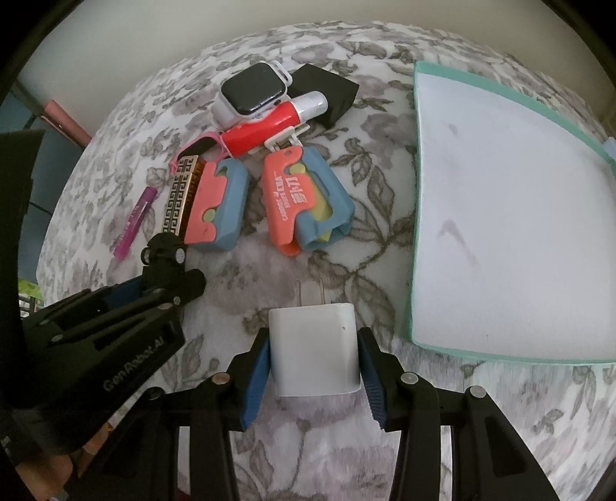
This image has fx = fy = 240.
the white charger cube @ (313, 341) width, estimated - 38 millimeters
